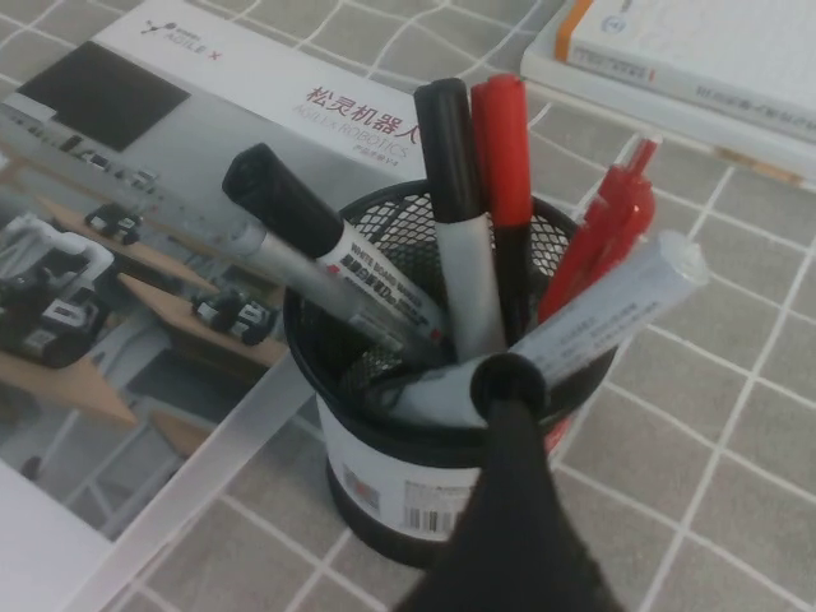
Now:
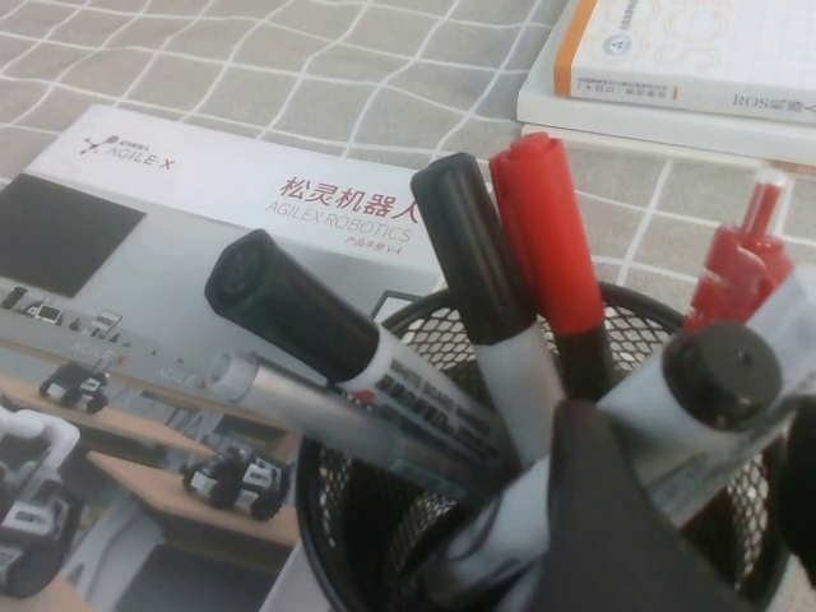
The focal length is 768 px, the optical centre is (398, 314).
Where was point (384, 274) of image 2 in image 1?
[380, 180]
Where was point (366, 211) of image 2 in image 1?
[375, 126]
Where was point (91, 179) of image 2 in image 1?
[147, 56]
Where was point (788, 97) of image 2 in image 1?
[740, 95]
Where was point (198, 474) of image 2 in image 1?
[204, 305]
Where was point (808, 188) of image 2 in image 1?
[743, 177]
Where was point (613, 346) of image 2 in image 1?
[532, 245]
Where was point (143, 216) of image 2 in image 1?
[188, 96]
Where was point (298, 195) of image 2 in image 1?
[321, 103]
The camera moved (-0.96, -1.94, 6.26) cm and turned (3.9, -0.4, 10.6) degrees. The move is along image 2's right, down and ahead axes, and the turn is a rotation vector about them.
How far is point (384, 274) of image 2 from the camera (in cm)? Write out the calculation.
Same point in image 1: (380, 180)
Lens distortion: small
With the camera's turn undone = (380, 180) rotated by (-3.9, 0.4, -10.6) degrees = (366, 238)
Parallax in y = 238 − 274 = -36 px
Pixels from centre = 238 − 314 = -76 px
Depth = (focal length × move down − pixels from centre × move ahead) ÷ parallax = (768 × (-1.94) − (-76) × 6.26) ÷ (-36) = (-1489.92 − (-475.76)) ÷ (-36) = -1014.16 ÷ (-36) = 28.2 cm
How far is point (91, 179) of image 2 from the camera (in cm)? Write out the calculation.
Same point in image 1: (147, 56)
Lens distortion: small
With the camera's turn undone = (147, 56) rotated by (-3.9, 0.4, -10.6) degrees = (120, 162)
Parallax in x = 120 − 91 = 29 px
Pixels from centre = 120 − 398 = -278 px
Depth = (focal length × move right − pixels from centre × move ahead) ÷ parallax = (768 × (-0.96) − (-278) × 6.26) ÷ 29 = (-737.28 − (-1740.28)) ÷ 29 = 1003 ÷ 29 = 34.6 cm
